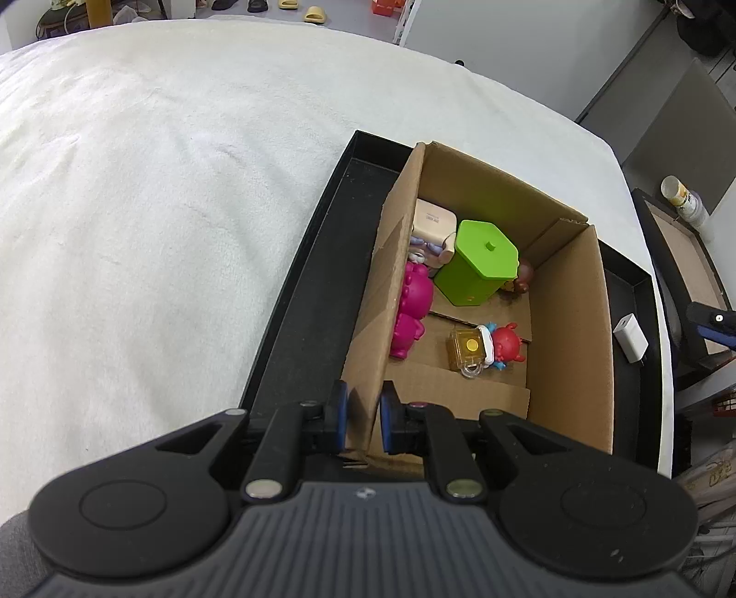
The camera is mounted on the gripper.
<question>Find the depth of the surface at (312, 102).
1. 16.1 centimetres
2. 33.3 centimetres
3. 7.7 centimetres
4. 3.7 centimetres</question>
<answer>2. 33.3 centimetres</answer>
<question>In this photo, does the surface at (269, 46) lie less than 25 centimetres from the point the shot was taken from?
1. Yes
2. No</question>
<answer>2. No</answer>
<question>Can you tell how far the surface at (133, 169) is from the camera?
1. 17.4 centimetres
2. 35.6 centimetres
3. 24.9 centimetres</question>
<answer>3. 24.9 centimetres</answer>
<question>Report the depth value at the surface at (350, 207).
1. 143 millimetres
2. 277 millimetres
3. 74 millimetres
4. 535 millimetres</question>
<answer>2. 277 millimetres</answer>
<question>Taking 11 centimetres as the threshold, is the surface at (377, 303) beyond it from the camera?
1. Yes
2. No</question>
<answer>1. Yes</answer>
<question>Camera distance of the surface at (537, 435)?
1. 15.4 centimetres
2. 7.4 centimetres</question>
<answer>2. 7.4 centimetres</answer>
